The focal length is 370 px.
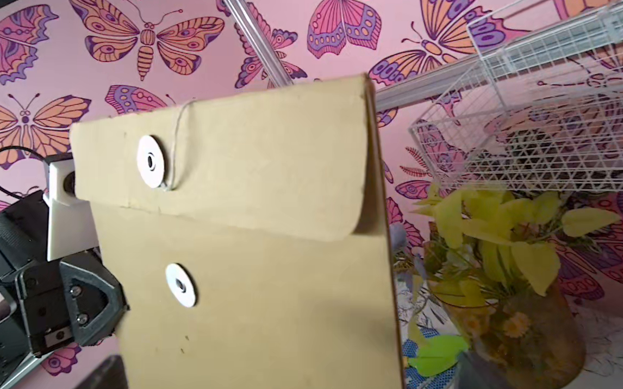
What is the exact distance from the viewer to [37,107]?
0.681 metres

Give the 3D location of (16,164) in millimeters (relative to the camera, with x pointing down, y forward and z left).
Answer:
(-55, 670, 571)

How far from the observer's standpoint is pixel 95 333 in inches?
10.59

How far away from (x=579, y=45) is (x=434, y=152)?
1.037 feet

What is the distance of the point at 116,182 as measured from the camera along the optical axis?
7.93 inches

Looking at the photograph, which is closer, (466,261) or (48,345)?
(48,345)

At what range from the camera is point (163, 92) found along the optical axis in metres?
0.788

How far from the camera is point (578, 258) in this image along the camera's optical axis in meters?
0.591

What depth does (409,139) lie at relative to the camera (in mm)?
714

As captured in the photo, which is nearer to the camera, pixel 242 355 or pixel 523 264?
pixel 242 355

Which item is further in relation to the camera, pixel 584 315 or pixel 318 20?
pixel 318 20

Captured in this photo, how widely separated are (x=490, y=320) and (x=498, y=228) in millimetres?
145

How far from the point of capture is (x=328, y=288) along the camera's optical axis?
11.4cm

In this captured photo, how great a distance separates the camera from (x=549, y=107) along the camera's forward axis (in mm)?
479

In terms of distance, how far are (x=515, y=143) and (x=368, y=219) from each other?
1.729 ft

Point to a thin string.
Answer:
(173, 161)

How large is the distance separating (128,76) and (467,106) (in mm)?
669

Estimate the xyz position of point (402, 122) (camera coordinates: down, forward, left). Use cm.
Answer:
(-13.1, 70.1, -17.0)
